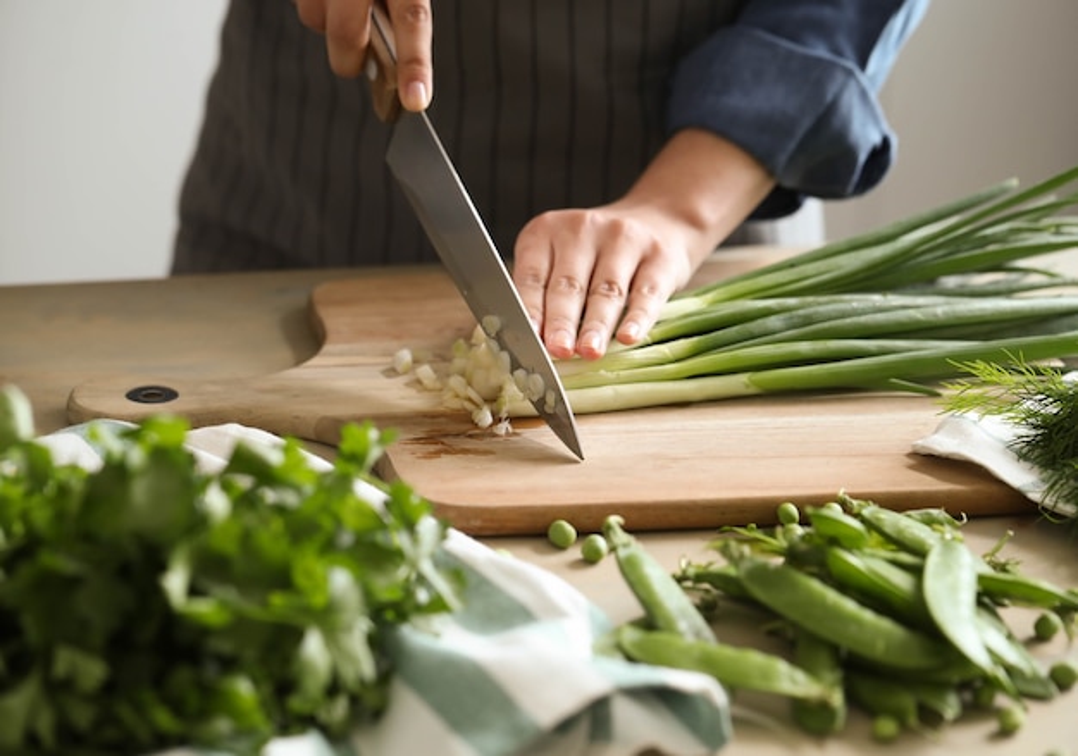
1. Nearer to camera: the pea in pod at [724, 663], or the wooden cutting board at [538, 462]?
pea in pod
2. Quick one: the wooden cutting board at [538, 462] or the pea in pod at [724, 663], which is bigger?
wooden cutting board
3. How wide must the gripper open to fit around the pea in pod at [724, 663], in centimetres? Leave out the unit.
1.4
